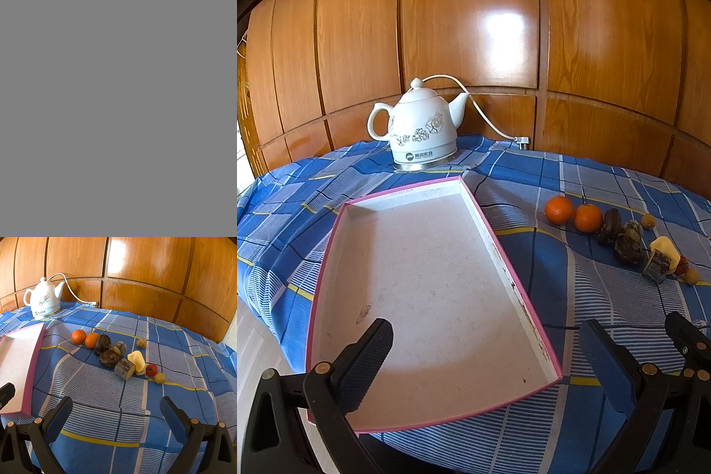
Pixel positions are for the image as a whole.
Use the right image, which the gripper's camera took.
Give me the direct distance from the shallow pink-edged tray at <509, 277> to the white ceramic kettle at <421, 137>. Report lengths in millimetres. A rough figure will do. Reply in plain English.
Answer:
The shallow pink-edged tray at <509, 277> and the white ceramic kettle at <421, 137> sit about 343 millimetres from each other.
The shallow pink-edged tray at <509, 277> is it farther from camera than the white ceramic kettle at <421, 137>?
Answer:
No
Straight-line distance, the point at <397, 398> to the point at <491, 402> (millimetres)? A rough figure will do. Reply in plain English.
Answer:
The point at <491, 402> lies at a distance from the point at <397, 398> of about 71 millimetres.
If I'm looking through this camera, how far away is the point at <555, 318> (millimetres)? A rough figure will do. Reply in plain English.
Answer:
The estimated depth of the point at <555, 318> from the camera is 180 millimetres.
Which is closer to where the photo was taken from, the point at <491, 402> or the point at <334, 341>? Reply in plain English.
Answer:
Comparing the point at <491, 402> and the point at <334, 341>, the smaller distance from the camera belongs to the point at <491, 402>.
